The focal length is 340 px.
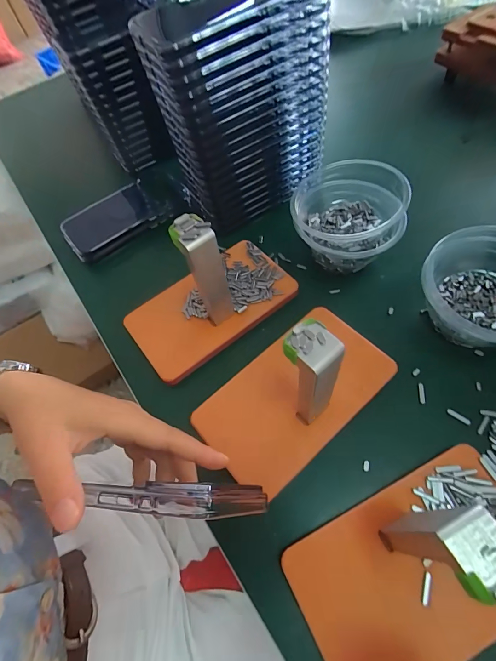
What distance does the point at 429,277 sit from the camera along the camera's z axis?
304 millimetres

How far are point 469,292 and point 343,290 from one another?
0.379ft

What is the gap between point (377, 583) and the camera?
0.760 ft

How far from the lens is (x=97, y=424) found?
0.748 ft

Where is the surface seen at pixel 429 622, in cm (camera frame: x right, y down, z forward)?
(11.7, 18.8, 21.7)

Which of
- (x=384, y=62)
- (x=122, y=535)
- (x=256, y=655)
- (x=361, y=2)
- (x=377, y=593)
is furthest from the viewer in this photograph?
(x=361, y=2)

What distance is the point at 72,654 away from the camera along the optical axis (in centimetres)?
26.9

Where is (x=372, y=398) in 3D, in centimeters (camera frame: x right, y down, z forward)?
(11.0, 6.0, 29.7)

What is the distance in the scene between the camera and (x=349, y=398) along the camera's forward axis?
0.30 metres

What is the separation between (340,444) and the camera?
288mm

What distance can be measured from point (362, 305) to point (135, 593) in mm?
367

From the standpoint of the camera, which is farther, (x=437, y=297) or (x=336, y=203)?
(x=336, y=203)

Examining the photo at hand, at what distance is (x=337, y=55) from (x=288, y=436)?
604mm

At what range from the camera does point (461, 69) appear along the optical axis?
50.7 cm

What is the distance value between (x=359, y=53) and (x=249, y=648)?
2.855 ft

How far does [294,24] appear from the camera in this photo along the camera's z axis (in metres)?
0.28

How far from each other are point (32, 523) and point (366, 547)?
0.802ft

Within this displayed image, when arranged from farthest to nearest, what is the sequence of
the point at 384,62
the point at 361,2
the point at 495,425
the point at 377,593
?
the point at 361,2, the point at 384,62, the point at 495,425, the point at 377,593

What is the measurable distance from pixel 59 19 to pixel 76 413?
476mm

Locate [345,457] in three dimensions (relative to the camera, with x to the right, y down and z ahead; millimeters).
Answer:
(82, 107, 284)

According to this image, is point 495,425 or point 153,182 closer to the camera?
point 495,425

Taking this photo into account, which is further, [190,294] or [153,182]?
[153,182]

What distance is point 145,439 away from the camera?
0.23m
